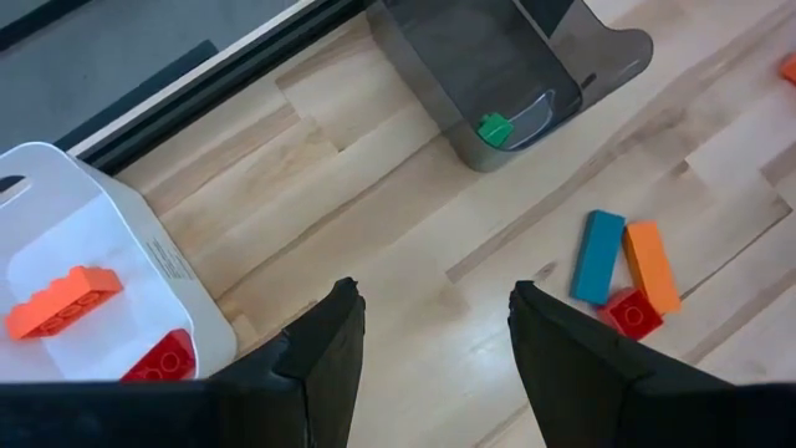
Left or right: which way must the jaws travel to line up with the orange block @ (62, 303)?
left
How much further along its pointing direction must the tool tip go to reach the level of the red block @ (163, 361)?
13.9 centimeters
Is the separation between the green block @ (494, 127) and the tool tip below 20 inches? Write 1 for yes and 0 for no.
1
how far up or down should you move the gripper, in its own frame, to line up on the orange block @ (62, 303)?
9.2 centimeters down
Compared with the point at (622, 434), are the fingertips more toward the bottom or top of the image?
top
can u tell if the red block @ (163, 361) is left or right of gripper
left
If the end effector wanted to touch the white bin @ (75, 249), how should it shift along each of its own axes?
27.6 centimeters to the left, 7.2 centimeters down and 20.1 centimeters forward
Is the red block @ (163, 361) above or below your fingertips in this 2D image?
below
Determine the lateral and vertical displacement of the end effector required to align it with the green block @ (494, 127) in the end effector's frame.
5.9 centimeters to the right and 2.3 centimeters up
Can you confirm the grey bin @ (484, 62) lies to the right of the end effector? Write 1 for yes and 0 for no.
1
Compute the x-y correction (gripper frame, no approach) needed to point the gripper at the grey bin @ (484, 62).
6.1 centimeters to the right and 7.1 centimeters up
